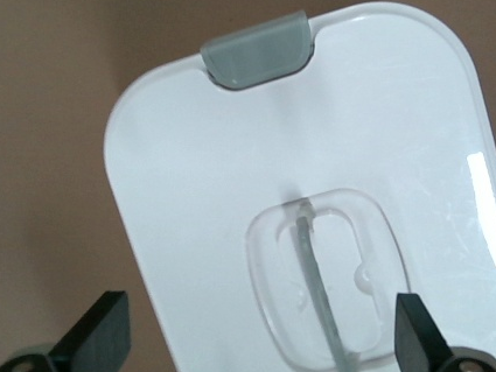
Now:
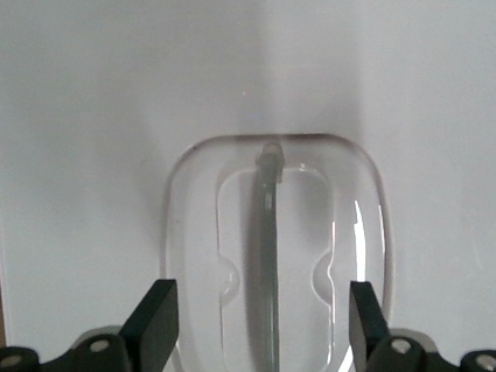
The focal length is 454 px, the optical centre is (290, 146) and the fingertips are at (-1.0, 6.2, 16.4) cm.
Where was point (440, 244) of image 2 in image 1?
[435, 241]
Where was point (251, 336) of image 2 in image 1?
[322, 328]
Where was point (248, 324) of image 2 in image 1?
[319, 321]
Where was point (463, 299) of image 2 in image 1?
[462, 274]
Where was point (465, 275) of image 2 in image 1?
[458, 258]
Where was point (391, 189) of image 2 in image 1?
[390, 213]
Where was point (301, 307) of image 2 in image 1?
[353, 302]
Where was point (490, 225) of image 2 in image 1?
[467, 221]
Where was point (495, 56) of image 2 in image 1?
[437, 109]
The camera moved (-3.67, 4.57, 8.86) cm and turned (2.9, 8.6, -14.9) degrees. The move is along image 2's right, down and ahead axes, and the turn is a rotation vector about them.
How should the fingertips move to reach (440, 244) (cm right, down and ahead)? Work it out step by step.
Same point in image 1: (435, 241)
Lens distortion: small
Corrected for the turn = (435, 241) rotated by (-2.9, -8.6, 14.9) degrees = (334, 287)
Shift in x = 334 - 440 = -106 px
Pixels from centre = 334 - 290 = 44 px
Depth = (focal length * move right - pixels from centre * move ahead) / shift = (454 * (-3.67) - 44 * 8.86) / (-106) = (-1666.18 - 389.84) / (-106) = -2056.02 / (-106) = 19.4 cm
Right of the camera = (x - centre x) * depth / focal length = (440 - 290) * 19.4 / 454 = 6.4 cm
Down from the camera = (y - centre y) * depth / focal length = (244 - 146) * 19.4 / 454 = 4.2 cm
From the fingertips = (right, down, depth) - fingertips = (6.4, 4.2, 19.4) - (-1.0, 6.2, 16.4) = (7.4, -2.0, 3.0) cm
Between the fingers? no
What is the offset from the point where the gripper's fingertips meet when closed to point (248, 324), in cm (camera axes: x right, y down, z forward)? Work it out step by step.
Same point in image 1: (319, 321)
Lens distortion: small
Corrected for the turn = (319, 321) rotated by (-2.9, -8.6, 14.9) degrees = (201, 342)
Shift in x = 201 - 248 = -47 px
Pixels from centre = 201 - 290 = -89 px
Depth = (focal length * move right - pixels from centre * move ahead) / shift = (454 * (-3.67) - (-89) * 8.86) / (-47) = (-1666.18 - (-788.54)) / (-47) = -877.64 / (-47) = 18.7 cm
Right of the camera = (x - centre x) * depth / focal length = (248 - 290) * 18.7 / 454 = -1.7 cm
Down from the camera = (y - centre y) * depth / focal length = (324 - 146) * 18.7 / 454 = 7.3 cm
From the fingertips = (right, down, depth) - fingertips = (-1.7, 7.3, 18.7) - (-1.0, 6.2, 16.4) = (-0.7, 1.1, 2.3) cm
Between the fingers? no
